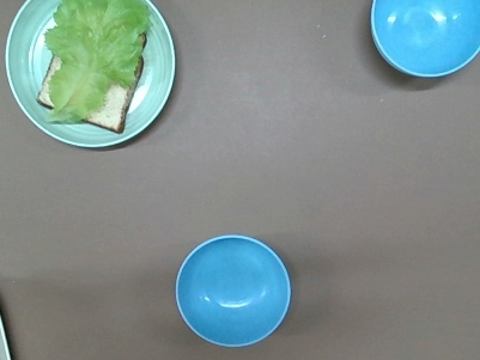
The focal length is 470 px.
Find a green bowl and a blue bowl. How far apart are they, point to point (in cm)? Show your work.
Green bowl: pixel (26, 54), depth ~ 55.0 cm
Blue bowl: pixel (431, 5), depth ~ 54.1 cm
Difference in the image plane ~ 48.3 cm
Depth difference = 55.0 - 54.1 = 0.9 cm
Distance = sqrt(difference in the image plane**2 + depth difference**2) = sqrt(48.3**2 + 0.9**2) = 48.3 cm
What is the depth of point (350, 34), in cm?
55.4
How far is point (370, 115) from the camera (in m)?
0.566
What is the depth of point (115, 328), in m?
0.603
